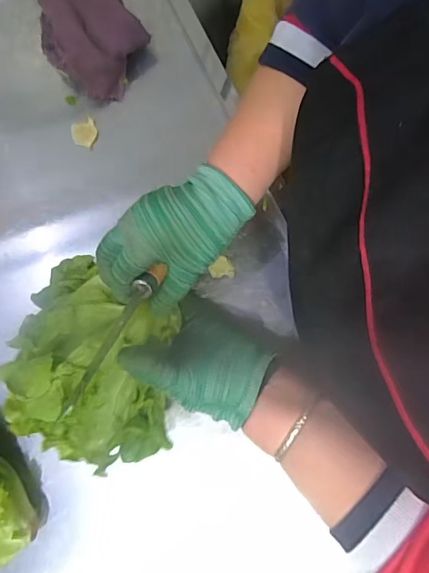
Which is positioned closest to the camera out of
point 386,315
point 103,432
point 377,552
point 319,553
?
point 386,315

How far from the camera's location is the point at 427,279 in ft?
0.699

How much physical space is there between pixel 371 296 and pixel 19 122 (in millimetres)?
1029

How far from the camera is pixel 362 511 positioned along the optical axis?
32.0cm

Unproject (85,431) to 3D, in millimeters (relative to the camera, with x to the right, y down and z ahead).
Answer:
(-99, 105, 371)

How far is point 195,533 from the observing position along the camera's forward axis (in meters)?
0.464

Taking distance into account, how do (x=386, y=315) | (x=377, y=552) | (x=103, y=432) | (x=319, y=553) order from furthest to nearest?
(x=319, y=553)
(x=103, y=432)
(x=377, y=552)
(x=386, y=315)

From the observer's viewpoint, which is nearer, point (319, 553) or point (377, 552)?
point (377, 552)

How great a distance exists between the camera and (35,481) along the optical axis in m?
0.458

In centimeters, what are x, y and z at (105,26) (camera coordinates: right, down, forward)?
(-11.8, -28.5, 45.7)

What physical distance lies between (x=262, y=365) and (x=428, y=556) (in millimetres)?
152

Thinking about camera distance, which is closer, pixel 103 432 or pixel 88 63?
pixel 103 432

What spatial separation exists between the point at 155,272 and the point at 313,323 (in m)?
0.127

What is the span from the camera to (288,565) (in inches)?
17.88

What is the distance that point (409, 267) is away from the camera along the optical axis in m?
0.220

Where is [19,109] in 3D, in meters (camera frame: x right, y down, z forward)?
(-0.433, -0.399, 0.959)

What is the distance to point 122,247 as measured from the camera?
34.4 centimetres

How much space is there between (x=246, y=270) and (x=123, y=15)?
31.5cm

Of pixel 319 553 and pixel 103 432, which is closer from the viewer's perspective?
pixel 103 432

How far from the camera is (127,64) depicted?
0.484 m

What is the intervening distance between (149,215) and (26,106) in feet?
2.628

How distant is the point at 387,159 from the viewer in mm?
230

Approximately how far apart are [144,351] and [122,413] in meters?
0.057
